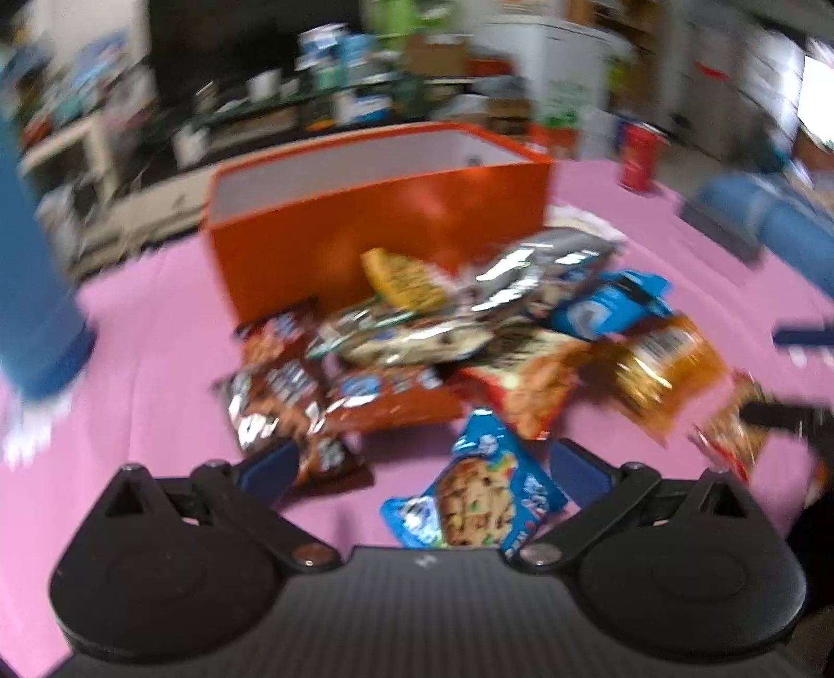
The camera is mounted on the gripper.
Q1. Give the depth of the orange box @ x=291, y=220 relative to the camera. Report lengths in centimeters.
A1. Around 23.4 centimeters.

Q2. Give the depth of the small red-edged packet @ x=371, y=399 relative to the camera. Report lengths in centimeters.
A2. Around 19.3 centimeters.

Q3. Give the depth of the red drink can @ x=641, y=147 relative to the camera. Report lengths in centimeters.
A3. Around 49.2 centimeters.

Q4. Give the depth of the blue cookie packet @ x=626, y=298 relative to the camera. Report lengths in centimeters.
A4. Around 20.8 centimeters.

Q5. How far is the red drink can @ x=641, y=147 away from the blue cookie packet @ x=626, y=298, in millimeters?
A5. Around 462 millimeters.

